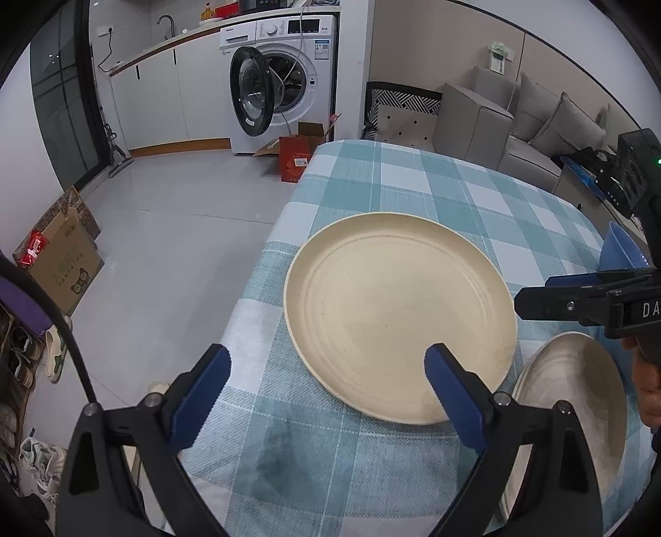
Q: Can you tell how far the red box at x=298, y=159 is from the camera (millimeters)? Tell me briefly.
A: Depth: 1058 mm.
Q: Please report the distance between the lens and the large cream plate at x=401, y=314. In millimeters, please. Tell me briefly.
A: Estimated at 202 mm.
Q: How far back from the lens is the table at x=289, y=455 (millimeters)? Tell me briefly.
A: Maybe 133 mm.
